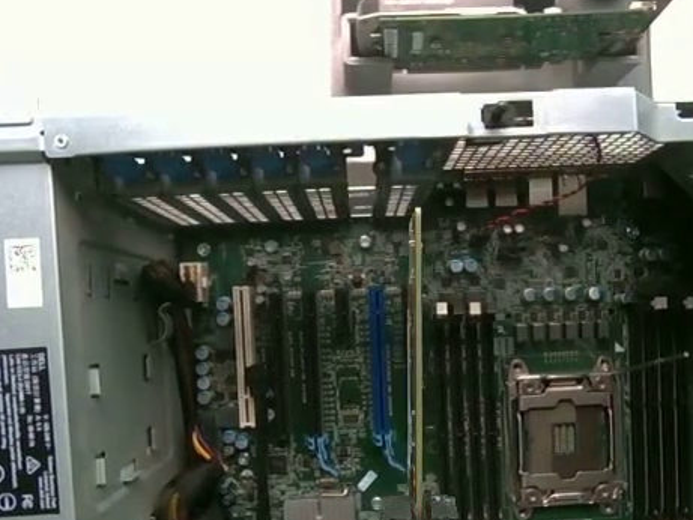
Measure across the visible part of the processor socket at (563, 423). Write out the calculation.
Physical size ≈ 8.1 cm
Opposite edges: (560, 376), (569, 503)
Size in pixels = √((569 − 560)² + (503 − 376)²) = 127 px
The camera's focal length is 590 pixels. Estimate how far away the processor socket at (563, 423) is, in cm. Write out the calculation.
Depth = focal length × physical size ÷ size in pixels = 590 × 8.1 ÷ 127 = 37.6 cm
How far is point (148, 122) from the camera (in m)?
0.218
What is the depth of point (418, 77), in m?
0.381
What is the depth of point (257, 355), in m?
0.370
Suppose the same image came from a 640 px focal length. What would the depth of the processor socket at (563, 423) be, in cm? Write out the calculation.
Depth = focal length × physical size ÷ size in pixels = 640 × 8.1 ÷ 127 = 40.8 cm
